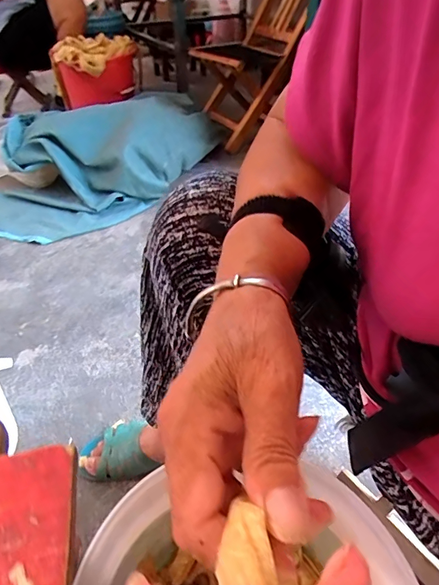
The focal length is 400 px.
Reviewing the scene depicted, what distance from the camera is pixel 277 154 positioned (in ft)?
0.982

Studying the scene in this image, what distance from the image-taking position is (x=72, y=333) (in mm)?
833

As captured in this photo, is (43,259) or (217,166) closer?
(43,259)

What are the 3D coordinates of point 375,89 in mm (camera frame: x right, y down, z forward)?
(85, -111, 223)

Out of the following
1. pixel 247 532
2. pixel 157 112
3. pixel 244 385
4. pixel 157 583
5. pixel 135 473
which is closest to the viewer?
pixel 247 532

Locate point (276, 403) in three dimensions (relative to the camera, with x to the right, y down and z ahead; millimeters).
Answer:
(22, 45, 162)

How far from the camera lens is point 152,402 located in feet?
1.698

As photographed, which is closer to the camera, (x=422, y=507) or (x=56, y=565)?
(x=56, y=565)

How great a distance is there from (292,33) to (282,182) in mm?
1530

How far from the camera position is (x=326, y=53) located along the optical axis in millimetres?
242

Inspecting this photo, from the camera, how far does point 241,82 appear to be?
1676 millimetres

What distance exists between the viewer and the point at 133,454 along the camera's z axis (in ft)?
1.951

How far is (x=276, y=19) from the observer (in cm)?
159.9

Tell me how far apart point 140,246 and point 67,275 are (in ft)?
0.680

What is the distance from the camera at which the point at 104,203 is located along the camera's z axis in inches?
46.59

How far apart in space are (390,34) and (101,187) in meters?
1.135

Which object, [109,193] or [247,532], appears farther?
[109,193]

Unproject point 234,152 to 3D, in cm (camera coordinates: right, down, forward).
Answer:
(5.6, -53.5, 153.9)

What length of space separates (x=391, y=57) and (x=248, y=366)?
6.83 inches

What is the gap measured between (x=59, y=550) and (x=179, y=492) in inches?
2.01

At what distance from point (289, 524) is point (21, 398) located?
0.700m

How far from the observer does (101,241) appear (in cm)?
109.3

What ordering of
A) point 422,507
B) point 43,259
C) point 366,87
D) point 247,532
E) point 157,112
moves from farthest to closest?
1. point 157,112
2. point 43,259
3. point 422,507
4. point 366,87
5. point 247,532
